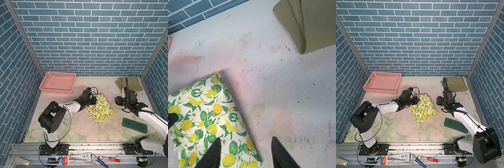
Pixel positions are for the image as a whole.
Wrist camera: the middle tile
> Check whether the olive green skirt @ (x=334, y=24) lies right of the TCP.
yes
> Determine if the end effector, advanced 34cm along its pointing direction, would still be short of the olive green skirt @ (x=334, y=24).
no
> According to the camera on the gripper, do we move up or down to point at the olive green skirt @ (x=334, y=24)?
up
